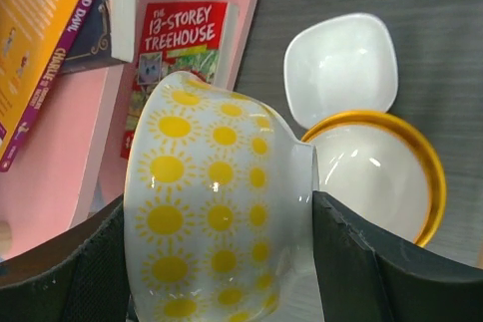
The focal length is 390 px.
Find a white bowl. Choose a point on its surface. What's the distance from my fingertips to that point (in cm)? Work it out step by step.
Where the fingertips would meet: at (229, 198), depth ≈ 14.9 cm
White bowl: at (340, 63), depth ≈ 38.0 cm
Ahead = object depth − fingertip depth = 38.0 − 14.9 = 23.1 cm
Right of the fingertips ≈ 10.3 cm
Down from the fingertips ≈ -10.3 cm
Straight-line distance = √(ahead² + right² + down²) = √(23.1² + 10.3² + (-10.3)²) = 27.3 cm
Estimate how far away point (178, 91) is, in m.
0.131
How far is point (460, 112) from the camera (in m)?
0.346
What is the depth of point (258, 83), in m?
0.452
